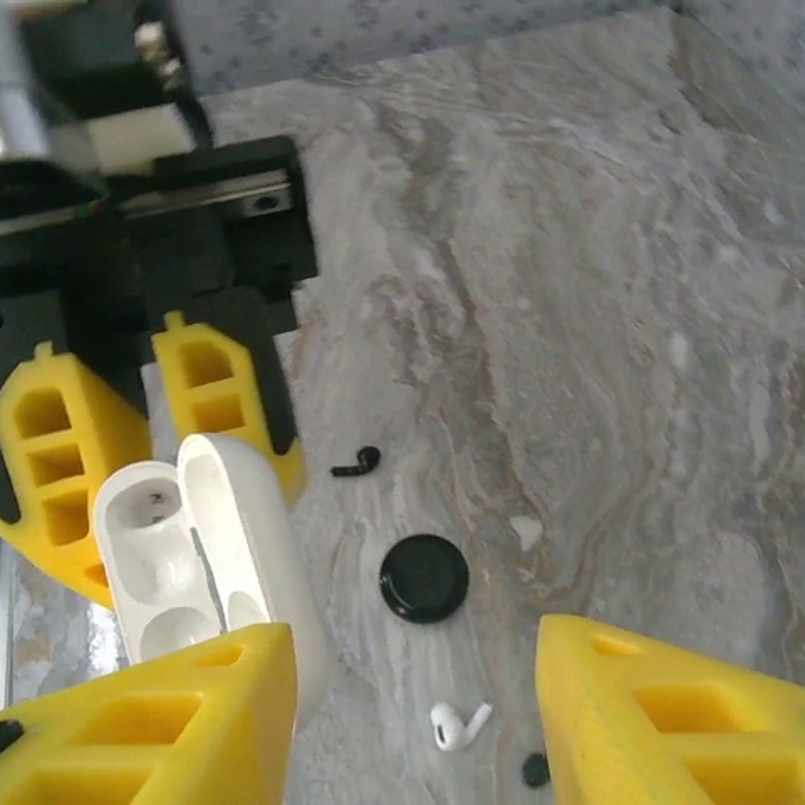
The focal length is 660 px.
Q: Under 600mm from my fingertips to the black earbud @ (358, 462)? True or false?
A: true
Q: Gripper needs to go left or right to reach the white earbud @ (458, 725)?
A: right
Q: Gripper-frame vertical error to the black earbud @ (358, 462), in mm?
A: down by 142mm
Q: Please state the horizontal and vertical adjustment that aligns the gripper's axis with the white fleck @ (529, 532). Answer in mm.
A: right by 68mm and down by 165mm
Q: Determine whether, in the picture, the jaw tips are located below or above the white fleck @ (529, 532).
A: below
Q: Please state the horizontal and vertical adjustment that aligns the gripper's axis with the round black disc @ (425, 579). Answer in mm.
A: right by 6mm and down by 167mm
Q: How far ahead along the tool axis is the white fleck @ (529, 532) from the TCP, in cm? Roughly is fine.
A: 24cm
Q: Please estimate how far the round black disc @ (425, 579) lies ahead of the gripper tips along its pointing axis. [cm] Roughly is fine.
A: 21cm
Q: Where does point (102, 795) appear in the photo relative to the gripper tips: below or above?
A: below
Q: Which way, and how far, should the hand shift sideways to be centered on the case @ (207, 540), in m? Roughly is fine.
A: left by 0.04m
